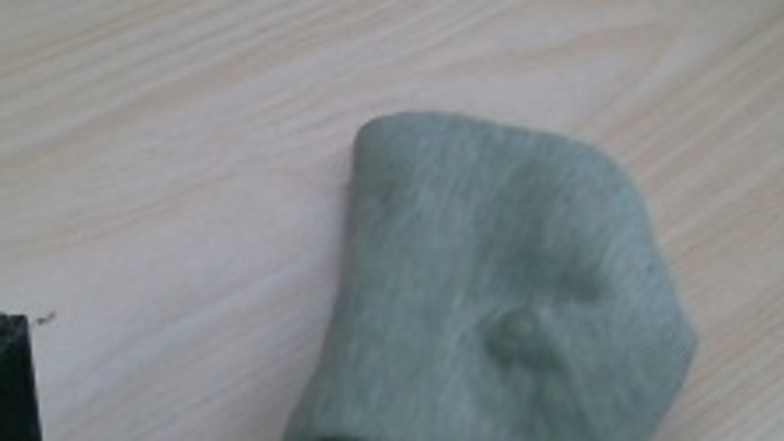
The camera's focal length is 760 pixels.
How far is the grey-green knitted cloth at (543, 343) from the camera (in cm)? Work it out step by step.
Real span ~ 7.1 cm
Edge pixels: (337, 294), (684, 377)
Span in pixels = sqrt((684 - 337)**2 + (377 - 294)**2) = 357 px
Distance from the camera = focal length * real span / span in pixels = 760 * 7.1 / 357 = 15.1 cm
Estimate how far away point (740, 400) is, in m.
0.17
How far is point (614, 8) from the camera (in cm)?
21.7
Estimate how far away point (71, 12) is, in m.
0.21
